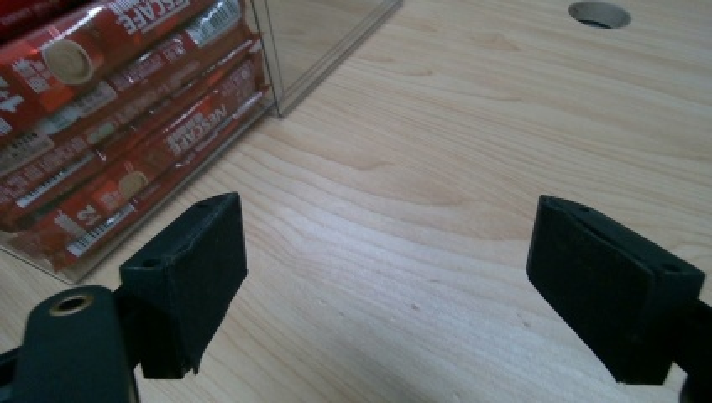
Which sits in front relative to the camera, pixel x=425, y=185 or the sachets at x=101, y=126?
The sachets at x=101, y=126
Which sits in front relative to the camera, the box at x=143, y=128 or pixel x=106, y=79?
Pixel x=106, y=79
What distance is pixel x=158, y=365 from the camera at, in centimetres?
Around 6.8 cm
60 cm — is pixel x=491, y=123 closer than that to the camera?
Yes
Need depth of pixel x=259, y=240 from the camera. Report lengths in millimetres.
Around 185 mm
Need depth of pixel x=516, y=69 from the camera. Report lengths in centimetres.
Around 27.0 cm
